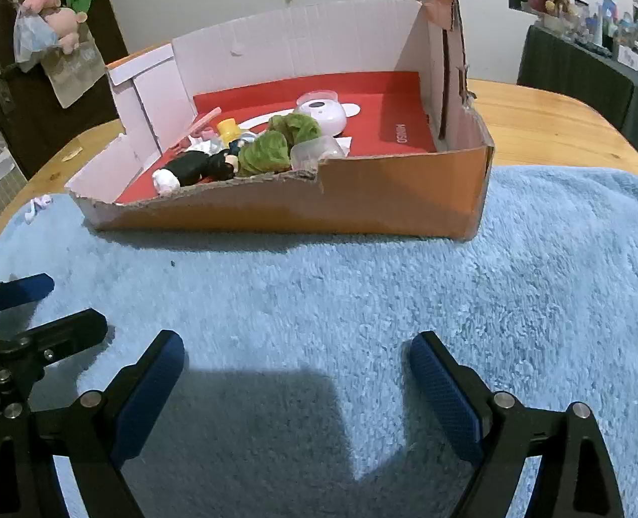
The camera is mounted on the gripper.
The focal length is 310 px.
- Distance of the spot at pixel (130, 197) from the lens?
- 0.222 meters.
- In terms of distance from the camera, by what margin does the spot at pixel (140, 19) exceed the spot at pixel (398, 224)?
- 0.807 meters.
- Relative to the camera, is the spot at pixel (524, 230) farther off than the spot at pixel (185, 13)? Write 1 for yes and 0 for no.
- 0
